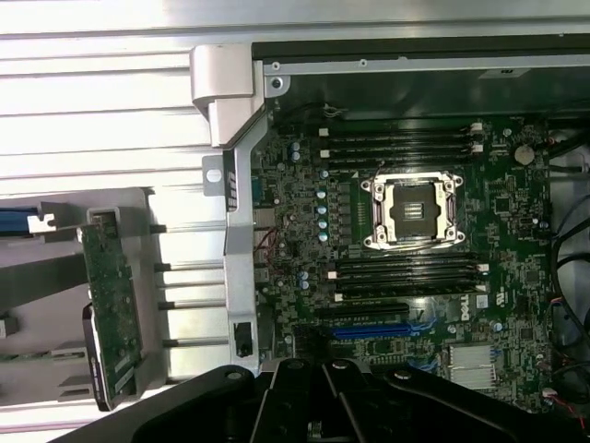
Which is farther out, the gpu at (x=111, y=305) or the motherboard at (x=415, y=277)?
The motherboard
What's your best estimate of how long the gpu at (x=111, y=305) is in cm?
About 16 centimetres
